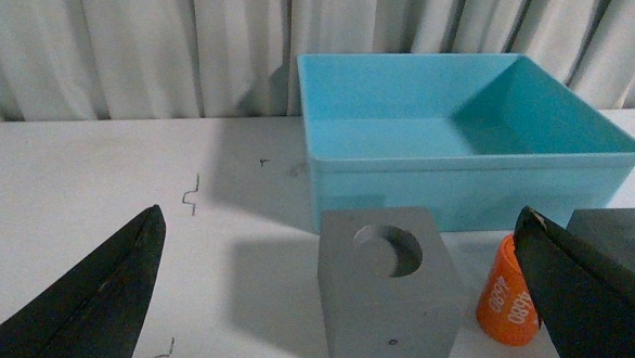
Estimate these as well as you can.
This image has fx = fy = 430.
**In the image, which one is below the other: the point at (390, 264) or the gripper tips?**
the point at (390, 264)

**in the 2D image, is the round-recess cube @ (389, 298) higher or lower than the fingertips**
lower

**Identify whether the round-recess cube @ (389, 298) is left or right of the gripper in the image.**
right

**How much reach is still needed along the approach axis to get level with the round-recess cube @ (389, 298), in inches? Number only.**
4.2

